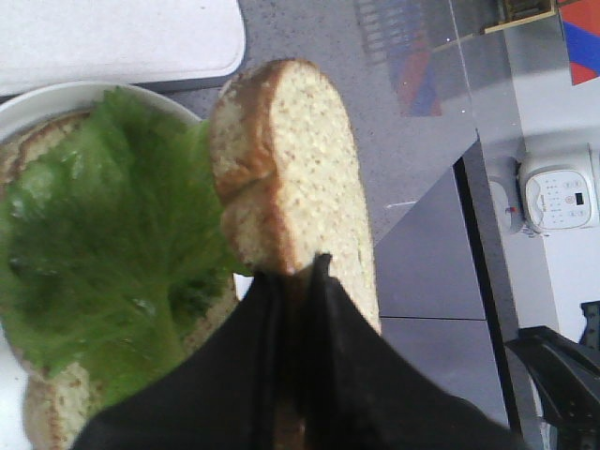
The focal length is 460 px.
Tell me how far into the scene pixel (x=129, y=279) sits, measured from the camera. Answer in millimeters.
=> Approximately 179 mm.
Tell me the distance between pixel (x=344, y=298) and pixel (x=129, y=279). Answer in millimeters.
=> Approximately 108 mm.
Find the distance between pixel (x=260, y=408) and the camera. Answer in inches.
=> Approximately 2.7 in.
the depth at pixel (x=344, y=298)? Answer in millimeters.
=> Approximately 103 mm.
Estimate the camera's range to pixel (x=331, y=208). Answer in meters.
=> Approximately 0.141 m.
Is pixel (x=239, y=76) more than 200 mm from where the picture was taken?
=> No.
